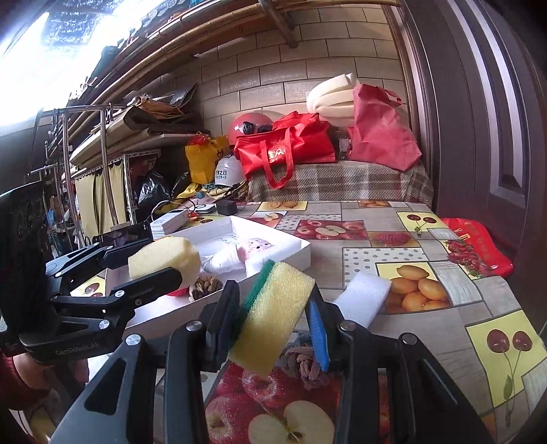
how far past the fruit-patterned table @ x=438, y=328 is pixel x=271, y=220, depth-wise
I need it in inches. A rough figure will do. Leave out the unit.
16

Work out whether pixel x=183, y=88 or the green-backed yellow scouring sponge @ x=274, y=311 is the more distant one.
pixel x=183, y=88

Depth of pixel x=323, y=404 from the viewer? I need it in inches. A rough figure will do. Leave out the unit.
5

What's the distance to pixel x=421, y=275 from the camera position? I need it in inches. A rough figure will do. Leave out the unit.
10

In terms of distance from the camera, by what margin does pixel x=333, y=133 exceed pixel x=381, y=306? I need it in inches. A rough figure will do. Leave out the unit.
24

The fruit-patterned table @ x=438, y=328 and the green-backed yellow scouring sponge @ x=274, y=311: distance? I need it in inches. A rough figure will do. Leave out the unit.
8

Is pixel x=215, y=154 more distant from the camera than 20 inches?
Yes.

